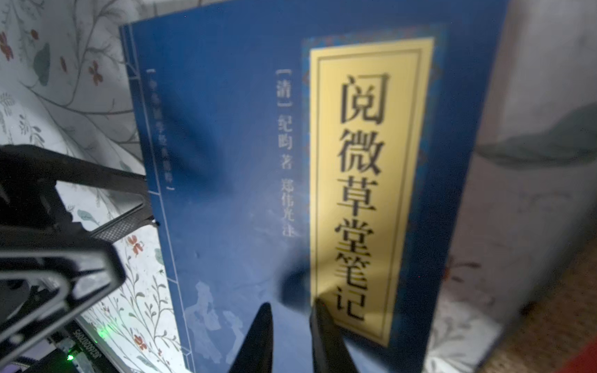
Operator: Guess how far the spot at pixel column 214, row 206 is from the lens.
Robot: 10.5 cm
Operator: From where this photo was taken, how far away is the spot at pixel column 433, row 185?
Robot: 6.5 cm
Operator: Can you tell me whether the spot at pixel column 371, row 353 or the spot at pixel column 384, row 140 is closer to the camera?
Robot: The spot at pixel column 384, row 140
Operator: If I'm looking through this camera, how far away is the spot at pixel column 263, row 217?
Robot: 9.4 cm
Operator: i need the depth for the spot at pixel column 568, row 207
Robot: 6.1 cm
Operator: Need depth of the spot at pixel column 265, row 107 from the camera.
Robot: 7.9 cm
